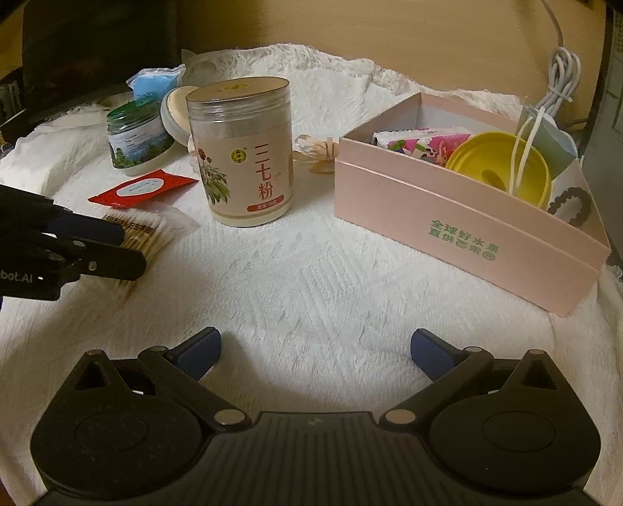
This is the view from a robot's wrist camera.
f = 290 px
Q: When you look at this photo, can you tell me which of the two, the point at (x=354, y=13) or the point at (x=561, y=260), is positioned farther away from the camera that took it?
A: the point at (x=354, y=13)
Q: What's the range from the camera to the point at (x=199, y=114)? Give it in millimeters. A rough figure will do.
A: 162 mm
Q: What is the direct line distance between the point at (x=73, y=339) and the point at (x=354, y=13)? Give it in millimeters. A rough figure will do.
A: 486 mm
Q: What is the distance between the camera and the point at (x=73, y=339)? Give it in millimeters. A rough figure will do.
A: 143 mm
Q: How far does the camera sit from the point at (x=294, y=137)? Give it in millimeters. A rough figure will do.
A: 343 mm
